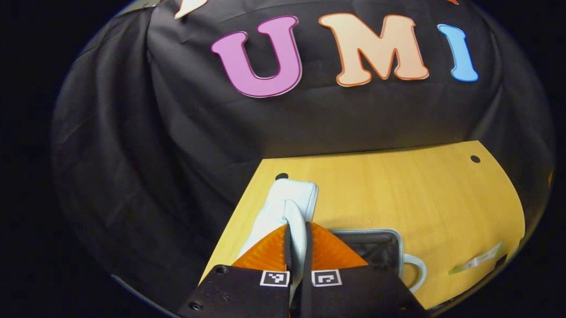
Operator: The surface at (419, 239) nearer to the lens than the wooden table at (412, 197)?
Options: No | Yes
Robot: Yes
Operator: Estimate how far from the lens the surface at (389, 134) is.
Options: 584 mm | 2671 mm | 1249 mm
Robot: 584 mm
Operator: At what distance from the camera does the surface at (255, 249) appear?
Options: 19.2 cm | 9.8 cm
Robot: 9.8 cm
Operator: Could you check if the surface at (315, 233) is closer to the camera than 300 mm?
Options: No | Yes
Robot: Yes
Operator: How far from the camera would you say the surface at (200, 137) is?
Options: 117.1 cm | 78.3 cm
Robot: 78.3 cm
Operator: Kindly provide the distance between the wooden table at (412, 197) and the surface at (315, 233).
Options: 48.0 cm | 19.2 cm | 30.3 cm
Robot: 48.0 cm
